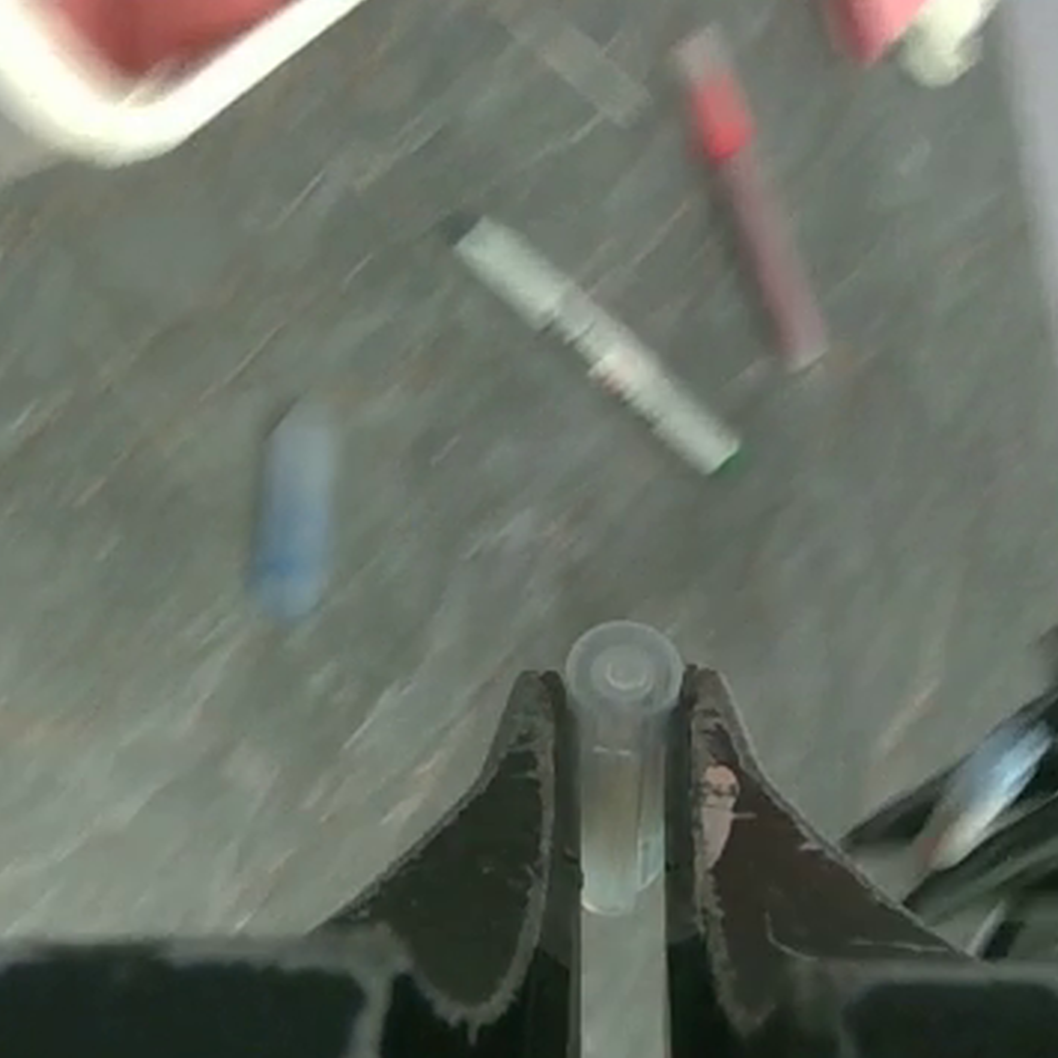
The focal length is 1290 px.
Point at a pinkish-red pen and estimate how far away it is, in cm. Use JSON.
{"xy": [716, 108], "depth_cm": 42.0}
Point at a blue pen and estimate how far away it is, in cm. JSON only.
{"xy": [287, 573], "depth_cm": 28.4}
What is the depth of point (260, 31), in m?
0.183
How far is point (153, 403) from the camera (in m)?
0.260
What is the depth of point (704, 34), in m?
0.430
